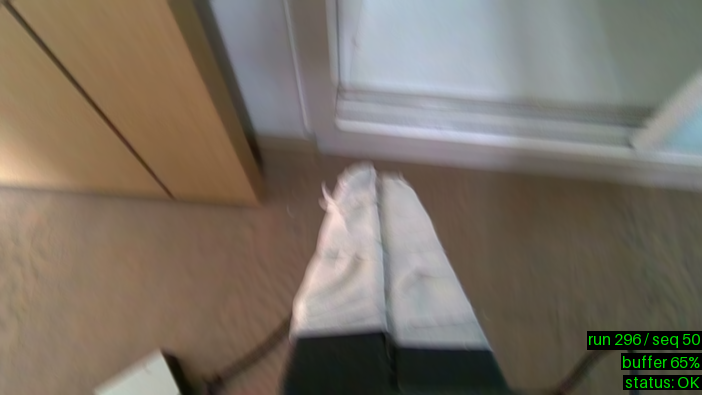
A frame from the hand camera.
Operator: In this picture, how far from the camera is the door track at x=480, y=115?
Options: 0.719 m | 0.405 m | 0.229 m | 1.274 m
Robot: 0.719 m
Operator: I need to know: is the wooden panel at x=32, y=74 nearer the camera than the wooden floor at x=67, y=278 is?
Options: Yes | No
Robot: Yes
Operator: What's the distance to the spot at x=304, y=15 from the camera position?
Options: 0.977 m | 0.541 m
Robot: 0.541 m
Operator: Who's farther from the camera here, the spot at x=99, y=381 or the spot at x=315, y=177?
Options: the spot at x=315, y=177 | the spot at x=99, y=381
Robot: the spot at x=315, y=177
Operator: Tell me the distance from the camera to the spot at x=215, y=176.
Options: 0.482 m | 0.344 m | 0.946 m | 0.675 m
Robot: 0.675 m
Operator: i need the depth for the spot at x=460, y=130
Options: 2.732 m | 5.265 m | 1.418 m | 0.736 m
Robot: 0.736 m
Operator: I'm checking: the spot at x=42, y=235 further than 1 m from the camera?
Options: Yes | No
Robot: No
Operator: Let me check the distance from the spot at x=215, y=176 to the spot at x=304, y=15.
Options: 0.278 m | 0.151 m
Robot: 0.278 m
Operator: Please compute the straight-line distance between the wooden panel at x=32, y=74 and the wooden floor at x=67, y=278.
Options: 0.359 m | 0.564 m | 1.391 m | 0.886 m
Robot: 0.359 m
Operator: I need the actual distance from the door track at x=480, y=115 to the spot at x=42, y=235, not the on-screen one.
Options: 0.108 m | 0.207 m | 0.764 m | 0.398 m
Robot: 0.764 m
